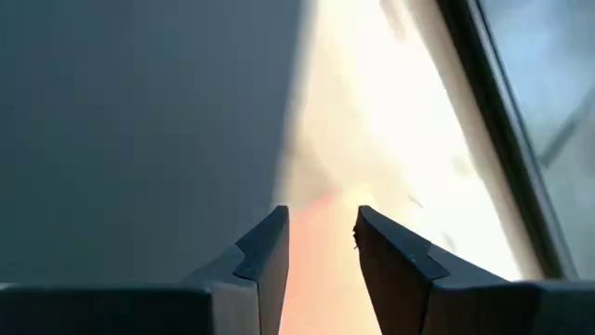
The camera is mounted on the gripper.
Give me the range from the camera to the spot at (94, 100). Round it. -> roughly 13 cm
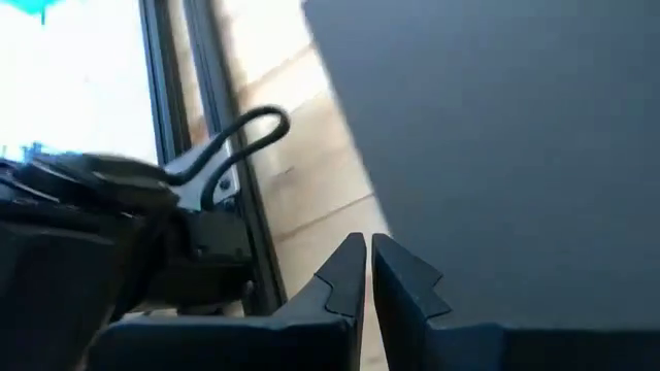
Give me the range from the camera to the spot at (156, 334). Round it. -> roughly 3 cm
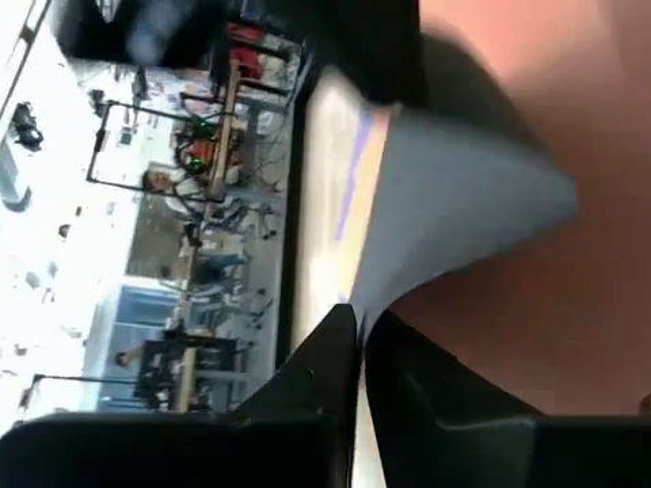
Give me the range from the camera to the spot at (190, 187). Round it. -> roughly 434 cm
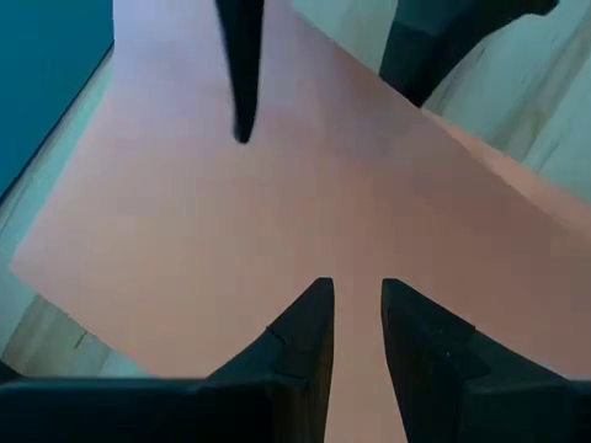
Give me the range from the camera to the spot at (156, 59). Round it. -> roughly 26 cm
